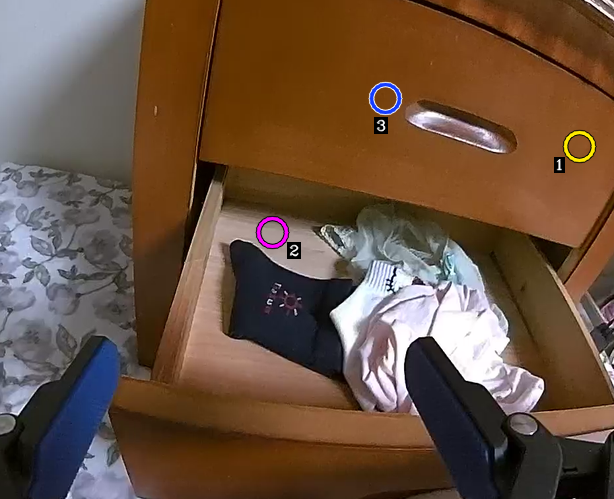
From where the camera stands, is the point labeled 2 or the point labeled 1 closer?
point labeled 1

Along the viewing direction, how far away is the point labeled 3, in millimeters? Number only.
262

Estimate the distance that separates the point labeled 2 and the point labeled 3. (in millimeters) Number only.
191

